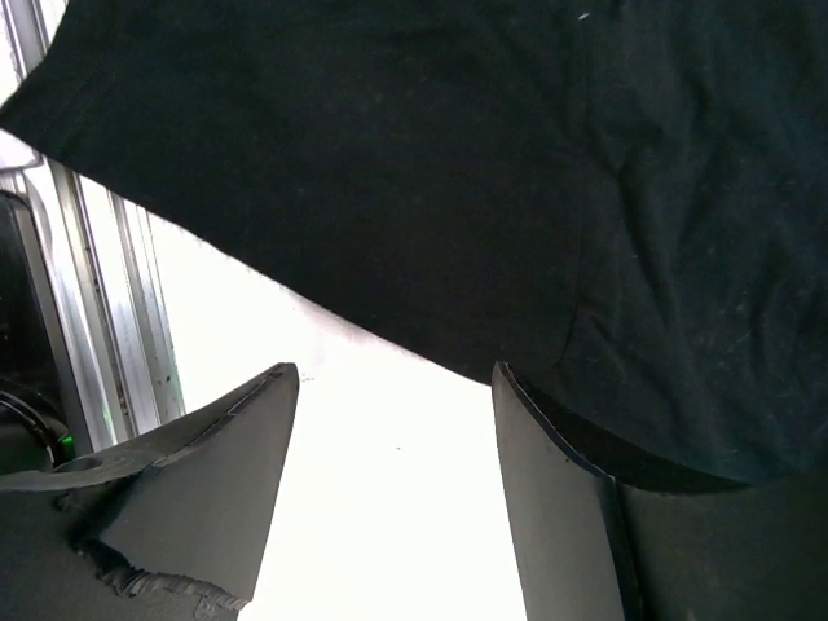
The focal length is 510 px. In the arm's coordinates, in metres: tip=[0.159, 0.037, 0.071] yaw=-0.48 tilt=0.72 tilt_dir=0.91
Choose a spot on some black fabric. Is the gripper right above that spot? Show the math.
Black fabric: pixel (571, 190)
Going straight down, the gripper lands at: (377, 332)
Error right in the picture ≈ 0.079 m
Error up in the picture ≈ 0.057 m
Picture right, in the arm's axes = (cos(yaw), sin(yaw)) = (cos(-0.48), sin(-0.48)) = (0.887, -0.462)
Picture up, in the arm's axes = (-sin(yaw), cos(yaw)) = (0.462, 0.887)
Move = error right × picture right + error up × picture up = 0.079 × (0.887, -0.462) + 0.057 × (0.462, 0.887) = (0.096, 0.014) m
New position = tip + move = (0.159, 0.037) + (0.096, 0.014) = (0.255, 0.051) m
Distance to move = √(0.096² + 0.014²) = 0.097 m
Lined up (within 0.02 m)? 0.097 ≥ 0.02, so no
